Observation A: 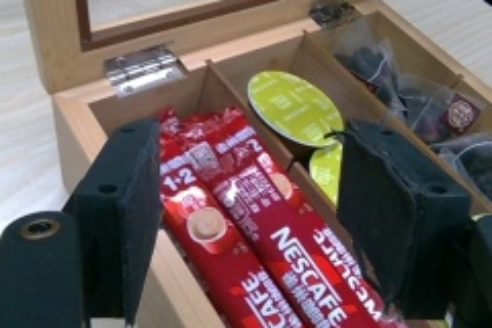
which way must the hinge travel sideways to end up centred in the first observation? Right.
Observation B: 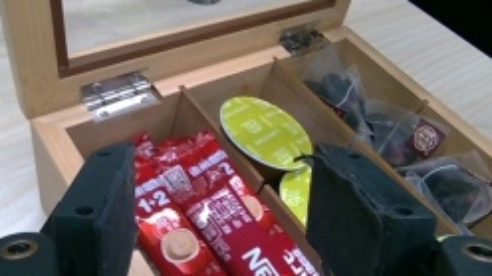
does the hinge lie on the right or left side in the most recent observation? Left.
